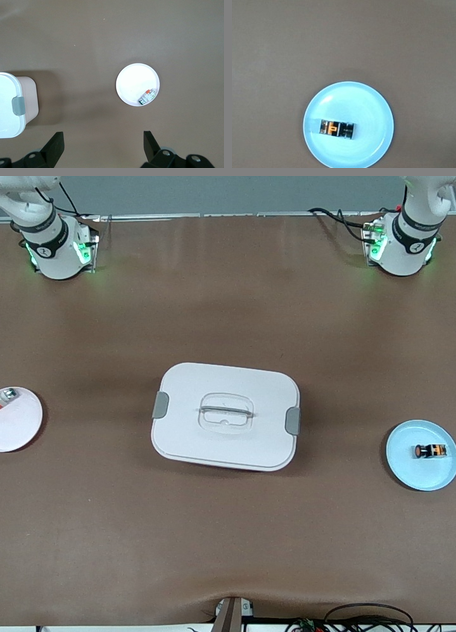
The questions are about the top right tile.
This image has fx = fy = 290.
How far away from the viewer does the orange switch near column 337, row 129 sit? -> 57 centimeters, roughly.
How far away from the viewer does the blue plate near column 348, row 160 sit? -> 59 centimeters, roughly.
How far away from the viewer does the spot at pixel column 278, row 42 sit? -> 62 centimeters, roughly.
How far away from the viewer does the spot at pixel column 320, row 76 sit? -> 62 centimeters, roughly.
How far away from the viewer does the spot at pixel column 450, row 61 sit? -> 61 centimeters, roughly.
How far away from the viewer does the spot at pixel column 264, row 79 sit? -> 62 centimeters, roughly.
